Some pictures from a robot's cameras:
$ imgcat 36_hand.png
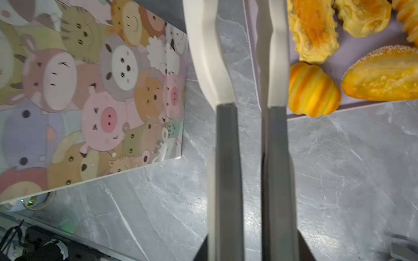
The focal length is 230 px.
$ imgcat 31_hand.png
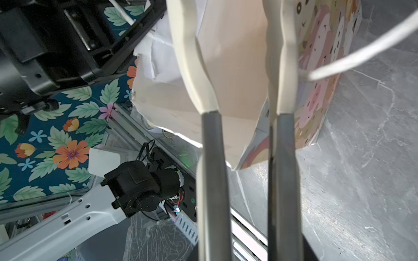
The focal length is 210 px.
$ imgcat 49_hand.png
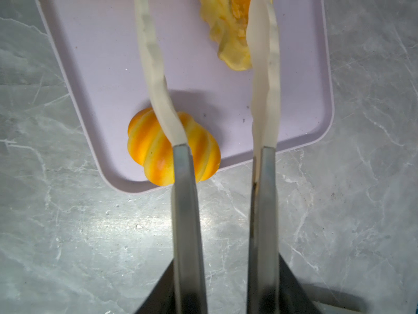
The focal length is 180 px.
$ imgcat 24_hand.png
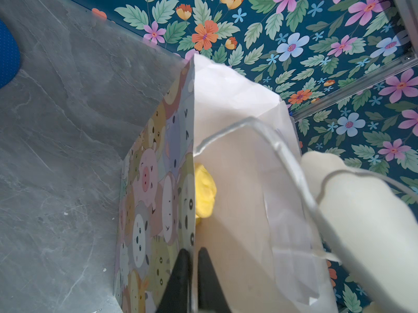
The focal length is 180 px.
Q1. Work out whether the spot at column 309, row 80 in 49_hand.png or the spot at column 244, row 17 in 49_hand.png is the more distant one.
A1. Probably the spot at column 309, row 80 in 49_hand.png.

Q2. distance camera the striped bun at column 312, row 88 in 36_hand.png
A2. 27 cm, roughly.

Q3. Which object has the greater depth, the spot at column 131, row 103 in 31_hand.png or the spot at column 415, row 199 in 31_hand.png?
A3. The spot at column 131, row 103 in 31_hand.png is the farther one.

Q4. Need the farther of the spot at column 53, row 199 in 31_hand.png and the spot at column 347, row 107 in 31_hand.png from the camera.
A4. My answer is the spot at column 53, row 199 in 31_hand.png.

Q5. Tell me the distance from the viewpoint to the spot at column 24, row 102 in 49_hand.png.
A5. Depth: 19 cm.

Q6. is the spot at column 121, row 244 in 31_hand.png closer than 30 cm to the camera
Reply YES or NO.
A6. NO

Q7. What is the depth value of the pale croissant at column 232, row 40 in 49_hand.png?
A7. Estimated at 15 cm.

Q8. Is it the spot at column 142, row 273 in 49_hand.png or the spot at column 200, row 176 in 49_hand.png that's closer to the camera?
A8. Going with the spot at column 200, row 176 in 49_hand.png.

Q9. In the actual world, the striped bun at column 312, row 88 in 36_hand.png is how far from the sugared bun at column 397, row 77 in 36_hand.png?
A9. It comes to 10 cm.

